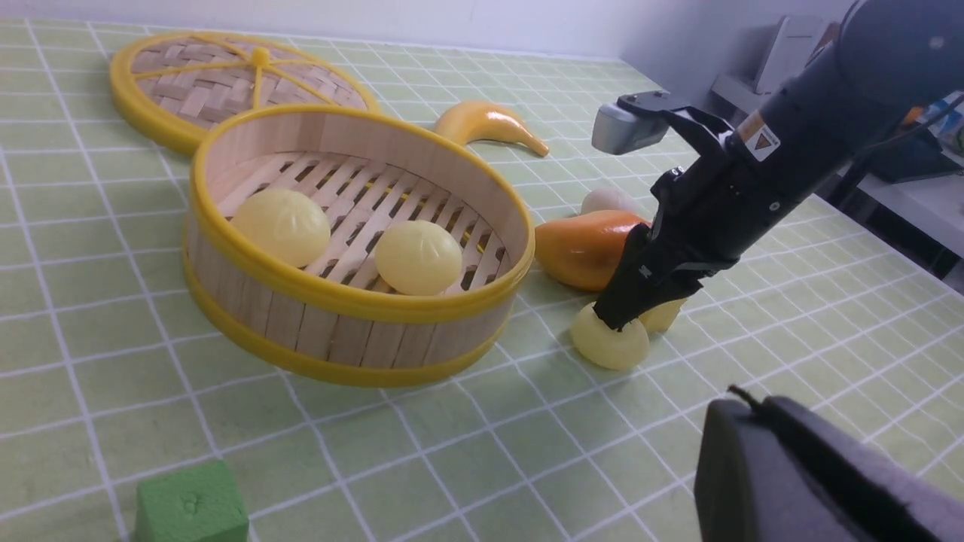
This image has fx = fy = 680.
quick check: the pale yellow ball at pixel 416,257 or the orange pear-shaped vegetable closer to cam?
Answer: pale yellow ball
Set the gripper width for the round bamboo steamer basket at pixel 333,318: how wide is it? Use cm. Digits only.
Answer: 19.5
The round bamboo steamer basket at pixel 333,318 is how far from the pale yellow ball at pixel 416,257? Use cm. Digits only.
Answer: 7.5
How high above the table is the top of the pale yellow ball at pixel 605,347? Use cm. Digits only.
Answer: 3.5
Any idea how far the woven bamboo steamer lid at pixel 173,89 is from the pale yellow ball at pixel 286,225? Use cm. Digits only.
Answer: 21.9
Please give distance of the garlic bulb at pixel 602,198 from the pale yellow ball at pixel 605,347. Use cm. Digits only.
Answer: 21.0
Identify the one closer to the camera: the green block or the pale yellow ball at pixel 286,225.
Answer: green block
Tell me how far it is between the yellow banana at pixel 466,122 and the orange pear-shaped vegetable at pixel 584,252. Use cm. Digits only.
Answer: 22.1
